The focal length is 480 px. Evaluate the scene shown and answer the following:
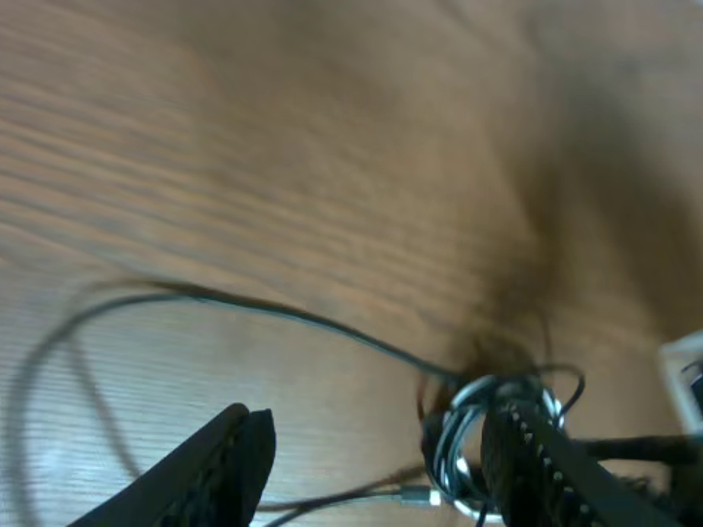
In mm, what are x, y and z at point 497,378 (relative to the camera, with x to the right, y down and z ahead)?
(108, 85, 347)

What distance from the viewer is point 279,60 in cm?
30.2

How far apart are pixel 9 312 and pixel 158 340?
7.4 cm

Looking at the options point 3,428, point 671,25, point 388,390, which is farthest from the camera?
point 671,25

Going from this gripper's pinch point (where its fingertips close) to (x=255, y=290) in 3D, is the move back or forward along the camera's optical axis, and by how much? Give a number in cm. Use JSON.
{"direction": "forward", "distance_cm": 20.4}

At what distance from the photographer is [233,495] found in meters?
0.087

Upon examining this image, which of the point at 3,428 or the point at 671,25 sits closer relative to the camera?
the point at 3,428

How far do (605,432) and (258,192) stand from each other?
348 mm

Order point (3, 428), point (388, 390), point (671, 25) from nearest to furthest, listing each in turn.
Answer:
1. point (3, 428)
2. point (388, 390)
3. point (671, 25)

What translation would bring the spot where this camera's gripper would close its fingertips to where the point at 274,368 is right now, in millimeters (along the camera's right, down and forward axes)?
(-53, 32, 209)

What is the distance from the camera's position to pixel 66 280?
267 mm

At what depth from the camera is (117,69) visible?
0.273 metres

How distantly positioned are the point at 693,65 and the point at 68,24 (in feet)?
1.656

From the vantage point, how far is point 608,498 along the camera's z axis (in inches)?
2.33

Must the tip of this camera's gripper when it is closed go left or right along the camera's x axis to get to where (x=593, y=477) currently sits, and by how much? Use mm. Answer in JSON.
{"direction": "right", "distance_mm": 29}

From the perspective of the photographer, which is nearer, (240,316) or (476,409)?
(240,316)

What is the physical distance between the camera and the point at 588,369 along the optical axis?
38.7cm

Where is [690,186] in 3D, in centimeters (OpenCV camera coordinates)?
(31.8, -7.2, 42.5)

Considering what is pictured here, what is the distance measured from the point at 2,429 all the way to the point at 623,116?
0.491m

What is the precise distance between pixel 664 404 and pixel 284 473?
1.139 ft

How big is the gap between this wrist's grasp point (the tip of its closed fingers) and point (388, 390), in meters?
0.241

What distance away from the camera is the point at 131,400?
0.278 m

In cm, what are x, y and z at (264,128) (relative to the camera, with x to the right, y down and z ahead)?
(-5.4, -8.4, 29.9)

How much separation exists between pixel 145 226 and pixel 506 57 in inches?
11.15

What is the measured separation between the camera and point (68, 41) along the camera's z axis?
0.871 feet

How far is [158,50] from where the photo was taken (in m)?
0.280

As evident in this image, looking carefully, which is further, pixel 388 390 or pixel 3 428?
pixel 388 390
